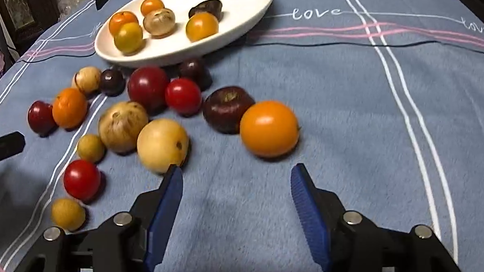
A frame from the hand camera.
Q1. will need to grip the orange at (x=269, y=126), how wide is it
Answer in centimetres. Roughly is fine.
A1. Roughly 4 centimetres.

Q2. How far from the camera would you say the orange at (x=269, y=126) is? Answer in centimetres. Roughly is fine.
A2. It's 15 centimetres away.

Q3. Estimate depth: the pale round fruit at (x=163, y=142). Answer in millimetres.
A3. About 161 millimetres.

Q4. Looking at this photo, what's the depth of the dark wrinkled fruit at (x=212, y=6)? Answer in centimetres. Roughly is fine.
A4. Somewhere near 30 centimetres.

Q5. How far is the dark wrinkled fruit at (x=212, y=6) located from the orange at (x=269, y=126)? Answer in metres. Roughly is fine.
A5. Close to 0.21 metres.

